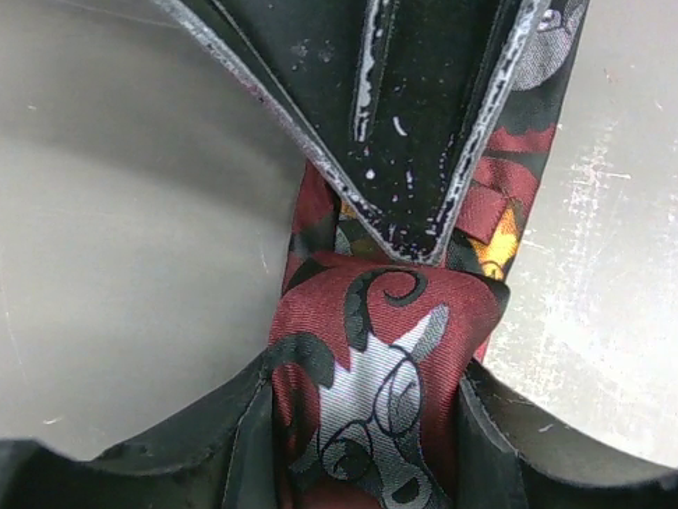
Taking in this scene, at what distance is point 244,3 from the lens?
3.20 inches

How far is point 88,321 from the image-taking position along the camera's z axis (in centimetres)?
15.3

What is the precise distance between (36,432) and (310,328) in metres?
0.096

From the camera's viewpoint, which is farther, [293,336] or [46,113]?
[46,113]

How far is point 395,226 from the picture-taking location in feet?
0.354

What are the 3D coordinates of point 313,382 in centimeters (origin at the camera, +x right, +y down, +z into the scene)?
(-0.5, 2.5, 10.5)

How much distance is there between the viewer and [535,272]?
0.155 meters

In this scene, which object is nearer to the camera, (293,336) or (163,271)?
(293,336)

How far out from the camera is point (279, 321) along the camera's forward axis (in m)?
0.112

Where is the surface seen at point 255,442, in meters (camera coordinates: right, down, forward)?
(-0.014, 0.032, 0.092)

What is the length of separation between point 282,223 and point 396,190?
0.196 feet

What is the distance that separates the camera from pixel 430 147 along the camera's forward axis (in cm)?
9.7

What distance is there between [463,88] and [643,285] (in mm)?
101

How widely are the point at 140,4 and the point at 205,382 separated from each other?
0.107 meters

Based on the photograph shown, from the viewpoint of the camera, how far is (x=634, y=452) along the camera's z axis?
6.04 inches

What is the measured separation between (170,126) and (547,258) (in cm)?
11.3

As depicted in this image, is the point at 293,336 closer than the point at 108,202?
Yes

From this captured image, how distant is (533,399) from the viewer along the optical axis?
153 mm

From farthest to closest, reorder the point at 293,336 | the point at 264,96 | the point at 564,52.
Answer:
the point at 564,52
the point at 293,336
the point at 264,96

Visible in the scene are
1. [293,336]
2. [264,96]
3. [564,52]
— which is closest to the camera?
[264,96]

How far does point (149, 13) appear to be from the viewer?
15.7 centimetres

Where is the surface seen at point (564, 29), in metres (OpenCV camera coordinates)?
(0.062, -0.062, 0.149)
